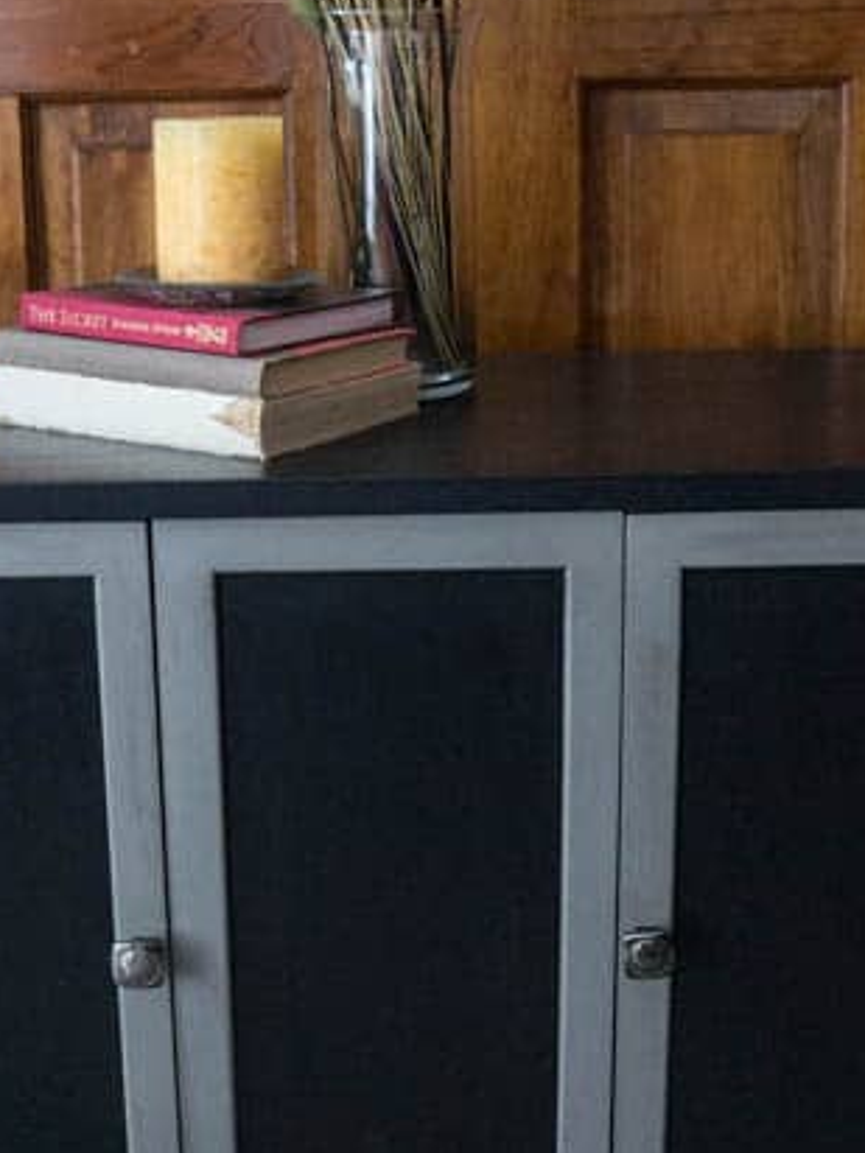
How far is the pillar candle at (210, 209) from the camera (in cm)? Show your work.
Endpoints: (218, 112), (218, 286)
Physical size ≈ 12.3 cm
Apparent size = 286 − 112 = 174 px
Focal length ≈ 1870 px
Depth = focal length × physical size / apparent size = 1870 × 12.3 / 174 = 132.2 cm
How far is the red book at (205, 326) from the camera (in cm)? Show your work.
Endpoints: (18, 319), (391, 326)
Physical size ≈ 25.2 cm
Apparent size = √((391 − 18)² + (326 − 319)²) = 373 px
Depth = focal length × physical size / apparent size = 1870 × 25.2 / 373 = 126.3 cm
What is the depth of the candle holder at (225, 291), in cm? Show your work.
Endpoints: (102, 288), (324, 288)
Physical size ≈ 15.2 cm
Apparent size = 324 − 102 = 222 px
Depth = focal length × physical size / apparent size = 1870 × 15.2 / 222 = 128.0 cm
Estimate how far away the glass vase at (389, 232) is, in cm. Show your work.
Endpoints: (401, 15), (428, 404)
Physical size ≈ 28.7 cm
Apparent size = √((428 − 401)² + (404 − 15)²) = 390 px
Depth = focal length × physical size / apparent size = 1870 × 28.7 / 390 = 137.6 cm
